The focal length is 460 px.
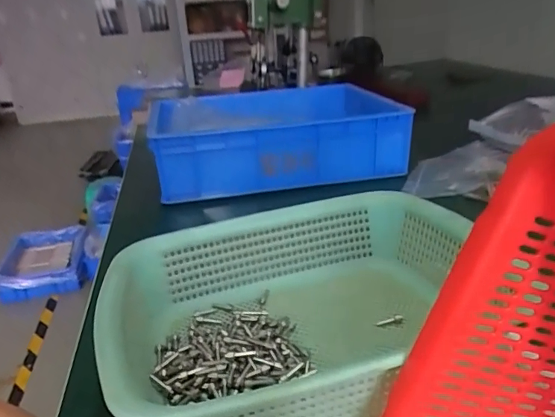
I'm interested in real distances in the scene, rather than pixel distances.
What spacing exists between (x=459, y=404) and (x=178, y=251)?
0.853 feet

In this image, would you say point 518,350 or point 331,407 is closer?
point 518,350

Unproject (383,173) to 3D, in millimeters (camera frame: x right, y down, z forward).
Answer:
(166, -55, 717)

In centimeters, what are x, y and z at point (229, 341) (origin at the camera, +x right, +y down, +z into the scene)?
(-3.7, 10.3, 35.6)

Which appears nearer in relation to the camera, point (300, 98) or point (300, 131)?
point (300, 131)

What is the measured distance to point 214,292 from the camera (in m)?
0.438

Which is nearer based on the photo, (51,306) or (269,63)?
(269,63)

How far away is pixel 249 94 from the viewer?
0.845 meters

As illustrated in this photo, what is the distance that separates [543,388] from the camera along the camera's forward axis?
245 mm

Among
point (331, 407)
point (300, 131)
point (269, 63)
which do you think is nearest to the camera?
point (331, 407)

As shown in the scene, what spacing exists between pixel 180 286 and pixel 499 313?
0.280 meters

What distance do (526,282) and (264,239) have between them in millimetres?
254

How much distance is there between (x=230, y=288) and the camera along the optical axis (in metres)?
0.441

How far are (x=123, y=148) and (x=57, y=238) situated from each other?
42.5 cm

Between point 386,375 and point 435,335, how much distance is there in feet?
0.185

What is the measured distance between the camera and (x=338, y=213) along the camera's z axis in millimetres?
454

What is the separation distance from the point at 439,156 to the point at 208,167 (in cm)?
36.6

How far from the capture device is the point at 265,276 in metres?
0.452

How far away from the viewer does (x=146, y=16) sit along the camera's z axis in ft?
7.797

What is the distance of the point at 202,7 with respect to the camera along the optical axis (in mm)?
2375

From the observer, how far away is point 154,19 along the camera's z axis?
2.387m

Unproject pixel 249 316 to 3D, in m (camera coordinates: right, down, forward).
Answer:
(-0.025, 0.097, 0.414)

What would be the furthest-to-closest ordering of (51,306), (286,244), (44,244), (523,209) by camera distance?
(44,244), (51,306), (286,244), (523,209)
